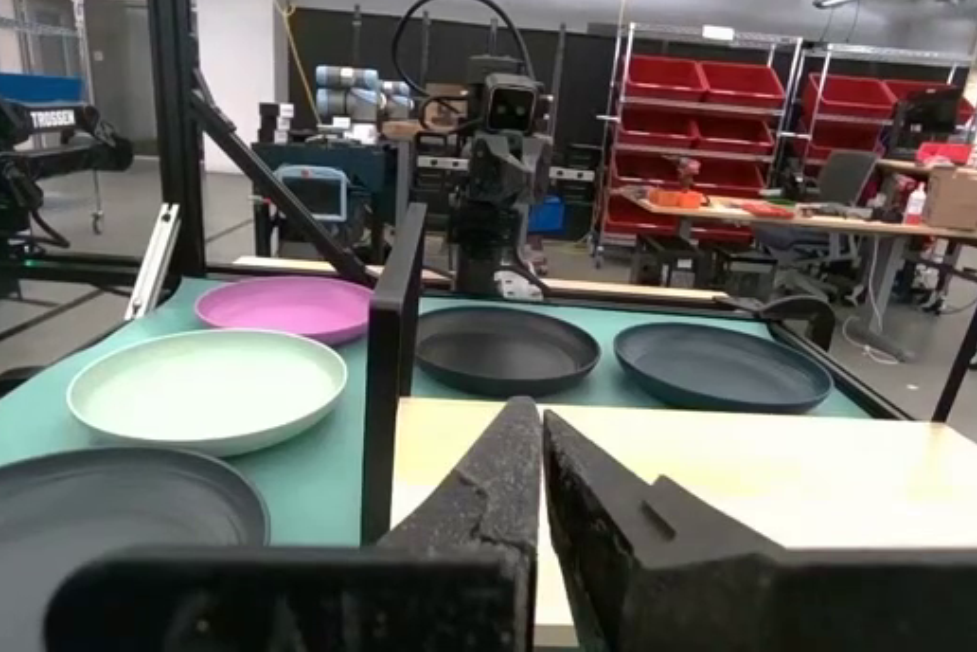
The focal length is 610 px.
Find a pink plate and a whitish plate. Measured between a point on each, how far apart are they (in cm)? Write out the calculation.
Pink plate: at (313, 307), depth ≈ 68.8 cm
Whitish plate: at (216, 393), depth ≈ 48.7 cm
Offset across the image ≈ 7.5 cm
Depth offset = 68.8 - 48.7 = 20.1 cm
Distance = sqrt(offset across the image^2 + depth offset^2) = sqrt(7.5^2 + 20.1^2) = 21.5 cm
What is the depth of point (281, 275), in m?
0.795
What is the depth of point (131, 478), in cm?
36.8
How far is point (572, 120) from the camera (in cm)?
432.7
